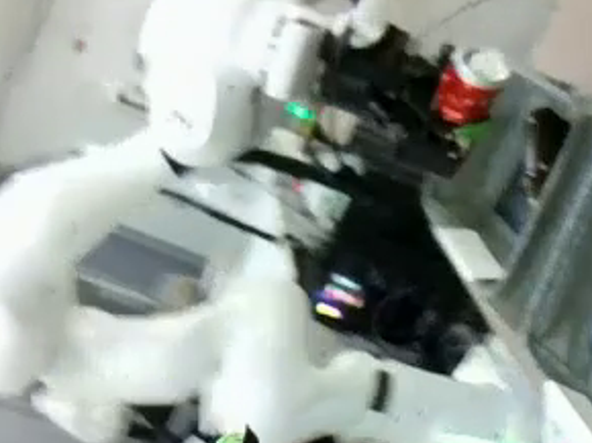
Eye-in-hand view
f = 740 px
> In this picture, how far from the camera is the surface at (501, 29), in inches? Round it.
89 inches
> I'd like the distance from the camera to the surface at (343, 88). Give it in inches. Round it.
25 inches
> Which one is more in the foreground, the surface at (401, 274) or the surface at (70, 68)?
the surface at (401, 274)
